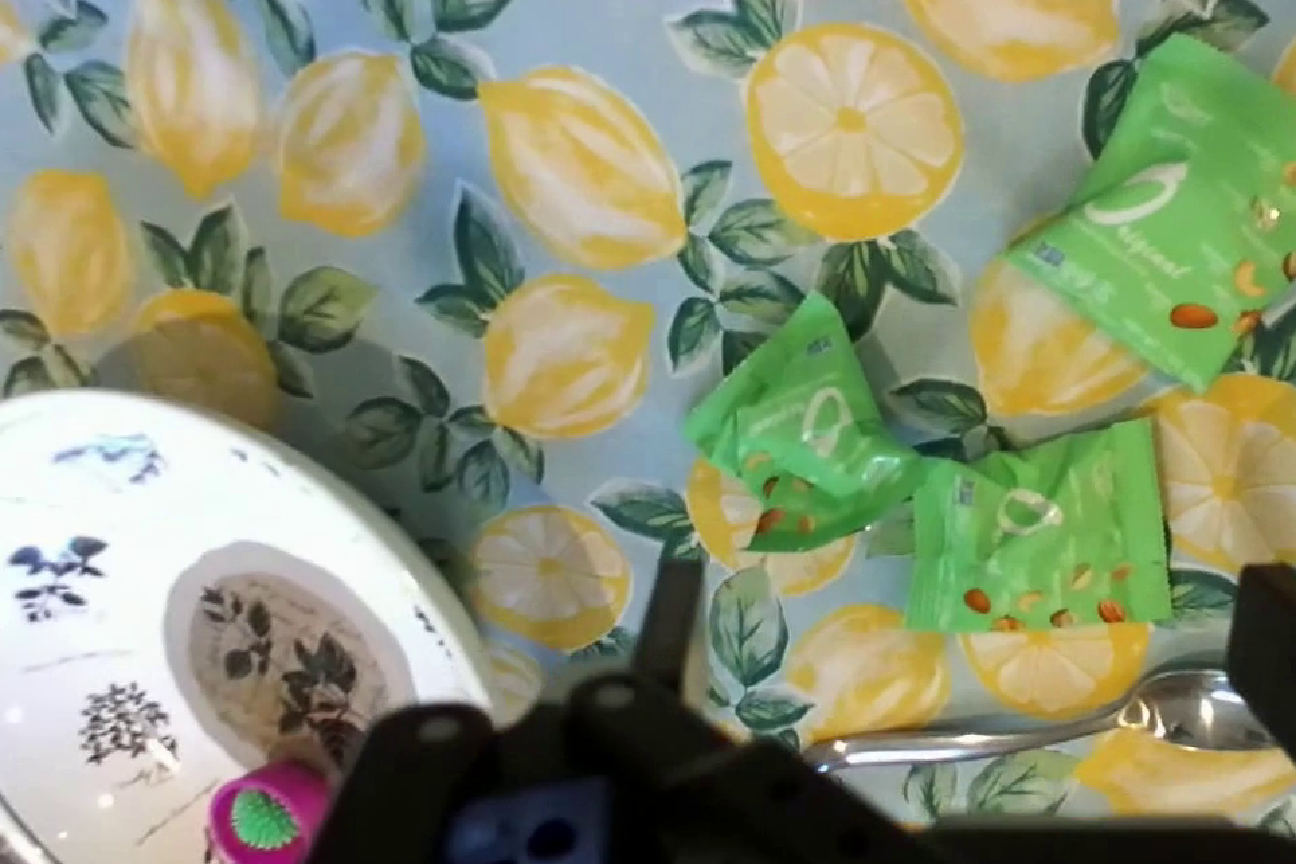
Check whether the width of the packet at pixel (x=1230, y=186) is under 14 cm. Write 1 for yes and 0 for no.
1
The large white bowl at pixel (x=149, y=546) to the packet at pixel (x=1230, y=186), how far? No need to be exact.
about 51 cm
How far into the scene is the spoon, counting from the camera? No need to be exact.
about 39 cm
When you look at this photo, can you tell me which of the two, the packet at pixel (x=1230, y=186) or the large white bowl at pixel (x=149, y=546), is positioned farther away from the camera that took it?
the large white bowl
